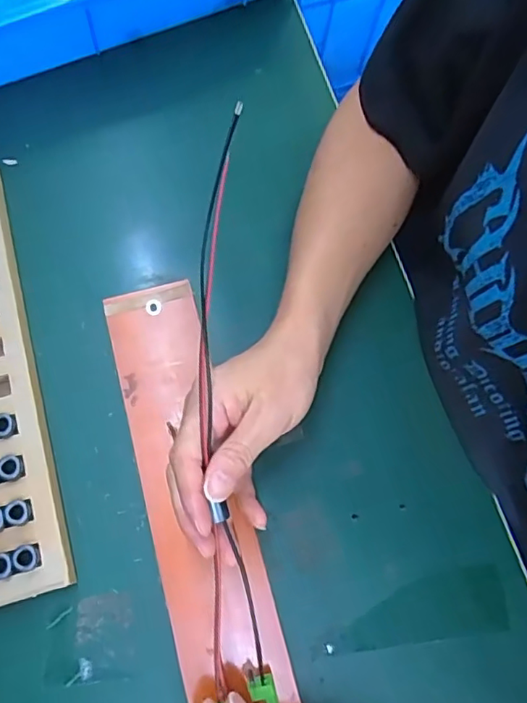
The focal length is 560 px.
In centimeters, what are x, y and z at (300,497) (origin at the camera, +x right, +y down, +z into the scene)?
(2.3, 11.0, 42.0)

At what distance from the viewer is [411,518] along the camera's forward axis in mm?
420

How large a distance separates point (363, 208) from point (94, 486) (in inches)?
11.25

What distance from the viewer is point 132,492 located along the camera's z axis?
40.8cm

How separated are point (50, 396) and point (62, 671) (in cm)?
19.4

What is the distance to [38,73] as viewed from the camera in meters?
0.504

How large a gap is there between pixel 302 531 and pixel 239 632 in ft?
0.273

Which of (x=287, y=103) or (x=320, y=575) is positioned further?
(x=287, y=103)

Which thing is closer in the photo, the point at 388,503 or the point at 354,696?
the point at 354,696

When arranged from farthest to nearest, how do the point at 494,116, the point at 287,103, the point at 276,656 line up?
the point at 287,103 → the point at 276,656 → the point at 494,116

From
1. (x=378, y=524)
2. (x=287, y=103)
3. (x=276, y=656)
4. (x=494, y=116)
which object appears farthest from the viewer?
(x=287, y=103)

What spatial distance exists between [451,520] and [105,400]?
27.1 cm

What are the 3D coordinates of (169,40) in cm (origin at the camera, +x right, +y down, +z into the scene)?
(-9.6, -30.0, 53.8)

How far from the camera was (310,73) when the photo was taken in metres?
0.541

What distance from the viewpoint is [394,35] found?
40.6 centimetres

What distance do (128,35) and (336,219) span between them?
0.289m

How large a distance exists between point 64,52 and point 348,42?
2.393ft

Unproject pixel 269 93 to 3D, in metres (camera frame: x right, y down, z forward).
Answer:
(0.000, -0.241, 0.533)

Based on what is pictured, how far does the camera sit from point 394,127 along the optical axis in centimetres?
42.6

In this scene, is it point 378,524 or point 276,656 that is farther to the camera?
point 378,524

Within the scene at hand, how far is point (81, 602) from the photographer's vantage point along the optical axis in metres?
0.377

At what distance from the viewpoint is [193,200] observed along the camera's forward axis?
19.54 inches

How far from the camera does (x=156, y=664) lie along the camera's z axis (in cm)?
37.4
